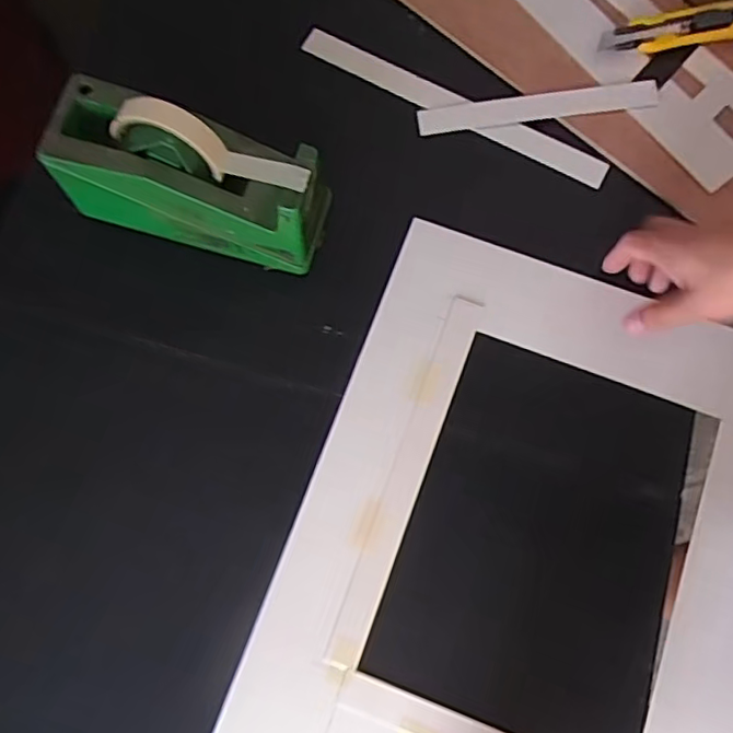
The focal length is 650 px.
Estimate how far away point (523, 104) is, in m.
0.580
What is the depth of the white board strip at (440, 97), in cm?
58.7
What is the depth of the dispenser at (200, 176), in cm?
50.4
